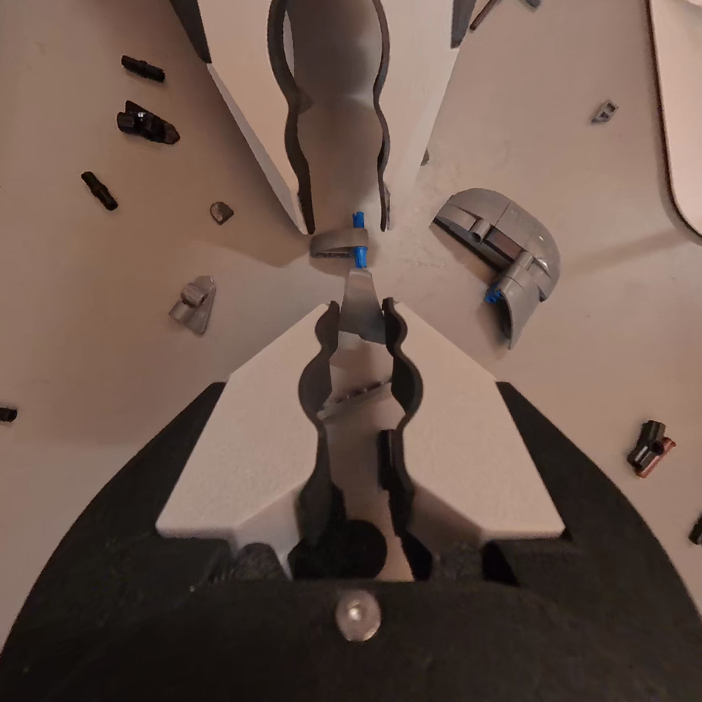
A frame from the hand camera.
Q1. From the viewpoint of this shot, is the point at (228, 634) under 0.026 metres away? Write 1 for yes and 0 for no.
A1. 0

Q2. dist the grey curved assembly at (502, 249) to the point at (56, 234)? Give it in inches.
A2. 7.3

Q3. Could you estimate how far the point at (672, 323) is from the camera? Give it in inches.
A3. 7.8

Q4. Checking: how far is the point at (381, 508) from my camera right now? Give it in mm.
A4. 166

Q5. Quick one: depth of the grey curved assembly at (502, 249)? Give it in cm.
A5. 17.1

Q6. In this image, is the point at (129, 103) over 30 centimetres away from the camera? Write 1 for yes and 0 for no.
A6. 0

